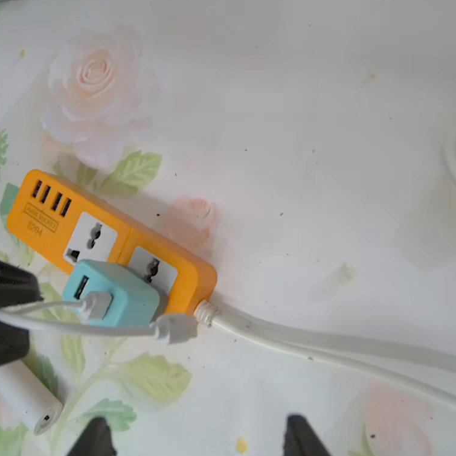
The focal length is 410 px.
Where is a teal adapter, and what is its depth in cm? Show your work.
Location: (131, 307)
Edge pixels: (69, 277), (154, 318)
Size in the image = √((154 − 69)² + (318 − 277)²) = 94 px
True size ≈ 5.2 cm
Distance from the camera = focal length × true size ÷ size in the image = 410 × 5.2 ÷ 94 = 22.7 cm
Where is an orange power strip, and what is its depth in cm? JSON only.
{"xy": [70, 226], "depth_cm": 28.7}
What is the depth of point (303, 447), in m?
0.082
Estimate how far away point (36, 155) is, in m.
0.353
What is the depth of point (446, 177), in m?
0.232
